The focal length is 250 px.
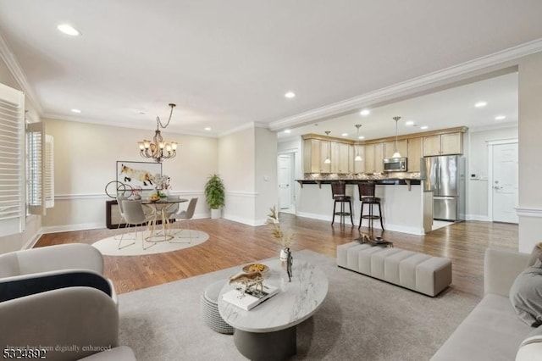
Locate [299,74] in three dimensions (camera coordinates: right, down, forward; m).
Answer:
(0.38, -1.43, 3.35)

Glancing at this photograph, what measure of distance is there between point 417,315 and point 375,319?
14.7 inches

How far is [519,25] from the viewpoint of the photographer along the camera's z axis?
229 centimetres

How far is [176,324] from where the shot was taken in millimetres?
2006

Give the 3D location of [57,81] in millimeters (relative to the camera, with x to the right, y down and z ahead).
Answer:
(-3110, -1435, 3607)

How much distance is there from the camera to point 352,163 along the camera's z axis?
9.21m

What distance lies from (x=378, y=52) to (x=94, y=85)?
3.96 meters

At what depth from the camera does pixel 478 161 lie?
6941 millimetres

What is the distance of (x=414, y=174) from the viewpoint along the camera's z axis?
7918mm

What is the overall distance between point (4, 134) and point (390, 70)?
170 inches

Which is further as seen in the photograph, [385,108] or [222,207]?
[222,207]

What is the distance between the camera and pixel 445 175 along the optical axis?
698 cm

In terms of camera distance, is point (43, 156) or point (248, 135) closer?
point (43, 156)

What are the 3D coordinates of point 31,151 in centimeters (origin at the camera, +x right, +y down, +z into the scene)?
(-303, -37, 315)

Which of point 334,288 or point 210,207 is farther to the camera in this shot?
point 210,207

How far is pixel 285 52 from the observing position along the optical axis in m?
2.77

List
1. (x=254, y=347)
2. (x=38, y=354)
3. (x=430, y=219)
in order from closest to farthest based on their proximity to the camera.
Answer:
(x=38, y=354) < (x=254, y=347) < (x=430, y=219)

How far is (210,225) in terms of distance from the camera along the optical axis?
6.22m

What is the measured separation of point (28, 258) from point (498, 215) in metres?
9.10

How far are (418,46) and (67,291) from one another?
345 cm

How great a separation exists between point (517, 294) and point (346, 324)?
1.10 m

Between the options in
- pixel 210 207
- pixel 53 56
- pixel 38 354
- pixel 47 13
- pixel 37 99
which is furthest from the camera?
pixel 210 207

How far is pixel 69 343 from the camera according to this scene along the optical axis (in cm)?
103
